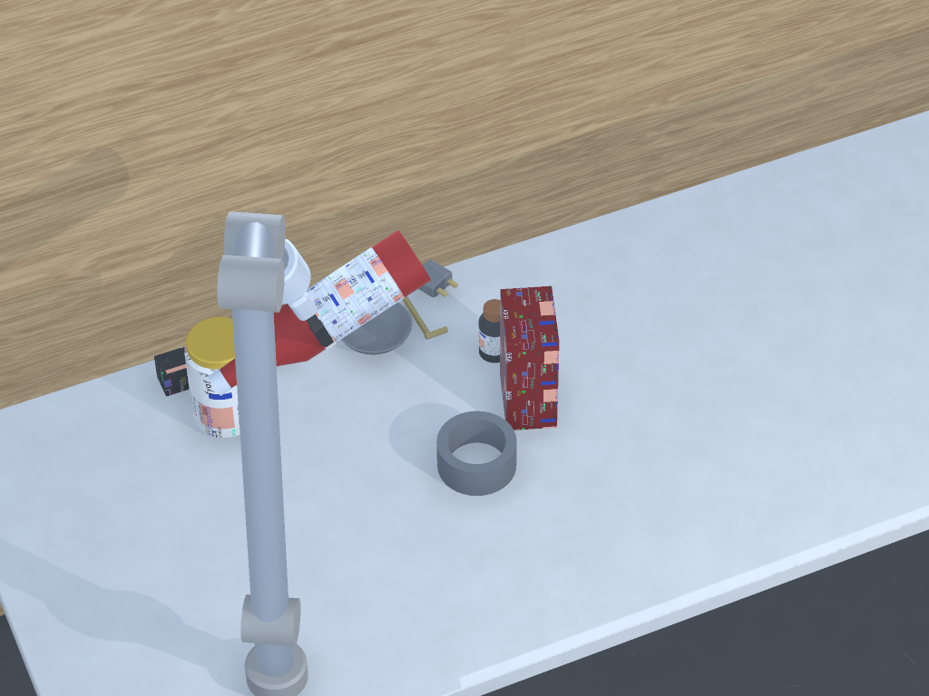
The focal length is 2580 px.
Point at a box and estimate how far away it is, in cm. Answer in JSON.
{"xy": [529, 357], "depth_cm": 331.0}
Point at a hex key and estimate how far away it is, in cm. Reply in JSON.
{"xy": [421, 323], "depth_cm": 353.6}
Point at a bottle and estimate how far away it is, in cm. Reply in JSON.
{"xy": [490, 332], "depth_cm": 345.2}
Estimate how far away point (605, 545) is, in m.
3.29
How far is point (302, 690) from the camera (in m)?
3.14
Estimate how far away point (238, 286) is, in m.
2.71
